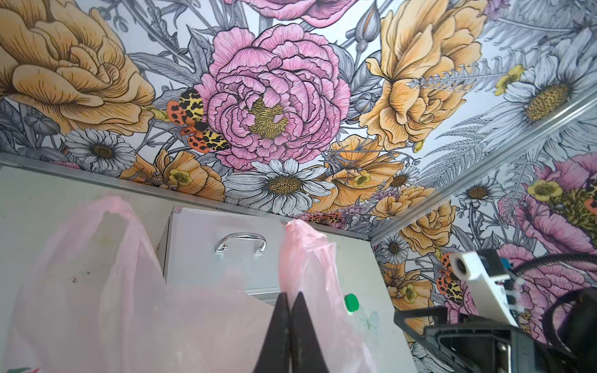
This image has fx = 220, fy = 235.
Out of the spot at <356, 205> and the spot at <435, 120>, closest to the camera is the spot at <435, 120>.
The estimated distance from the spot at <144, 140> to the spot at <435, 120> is 718 mm.
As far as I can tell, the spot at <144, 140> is 478 mm from the camera.
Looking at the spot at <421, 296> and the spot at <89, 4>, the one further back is the spot at <421, 296>.
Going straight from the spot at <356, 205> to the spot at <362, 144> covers 280 mm.
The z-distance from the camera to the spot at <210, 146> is 521 mm.
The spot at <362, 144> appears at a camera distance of 615 mm.
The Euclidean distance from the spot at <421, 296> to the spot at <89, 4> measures 1120 mm.
